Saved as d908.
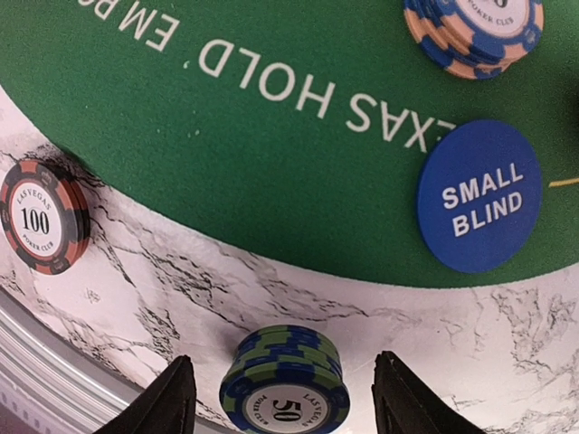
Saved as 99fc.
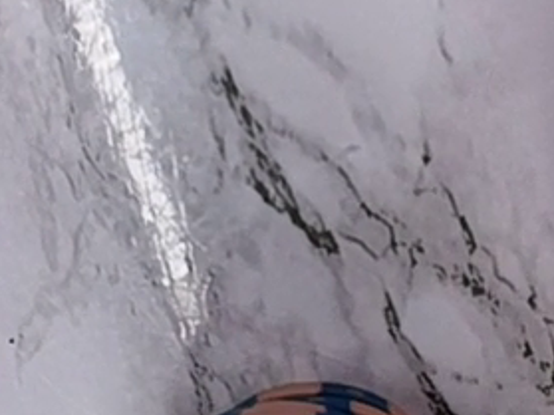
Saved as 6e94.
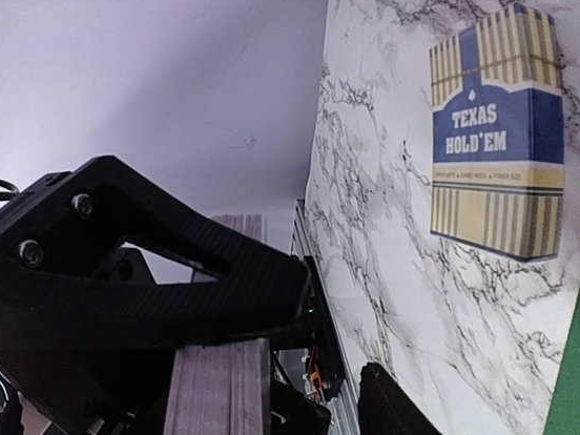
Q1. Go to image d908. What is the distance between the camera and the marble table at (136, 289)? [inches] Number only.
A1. 3.9

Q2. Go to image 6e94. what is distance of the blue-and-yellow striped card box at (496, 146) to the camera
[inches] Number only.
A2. 4.6

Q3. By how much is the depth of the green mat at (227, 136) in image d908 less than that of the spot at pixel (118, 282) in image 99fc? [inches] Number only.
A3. 0.8

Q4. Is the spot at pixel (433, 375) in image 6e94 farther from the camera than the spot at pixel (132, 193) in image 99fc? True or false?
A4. True

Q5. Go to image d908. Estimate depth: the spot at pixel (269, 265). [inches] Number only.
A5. 3.8

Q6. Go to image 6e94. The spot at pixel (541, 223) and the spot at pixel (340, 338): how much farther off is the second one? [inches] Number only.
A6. 10.5

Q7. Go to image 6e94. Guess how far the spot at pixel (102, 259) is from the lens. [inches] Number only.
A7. 3.8

